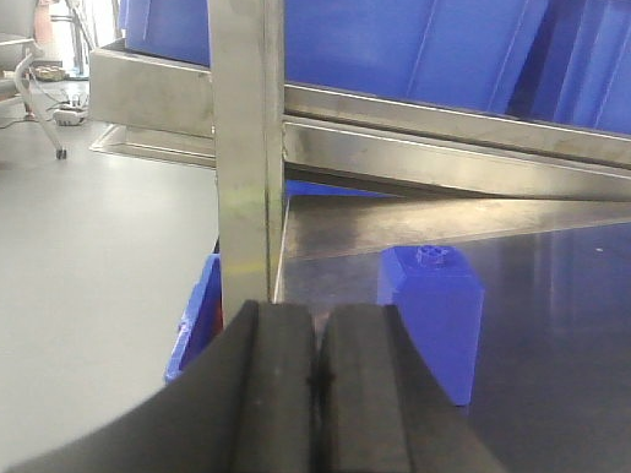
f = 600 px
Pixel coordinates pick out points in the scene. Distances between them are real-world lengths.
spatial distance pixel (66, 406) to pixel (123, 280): 53 cm.
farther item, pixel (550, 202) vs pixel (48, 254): Pixel (48, 254).
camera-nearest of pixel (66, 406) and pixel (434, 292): Pixel (434, 292).
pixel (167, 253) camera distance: 203 cm.
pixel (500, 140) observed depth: 62 cm.
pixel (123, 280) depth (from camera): 185 cm.
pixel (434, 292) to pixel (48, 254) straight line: 192 cm.
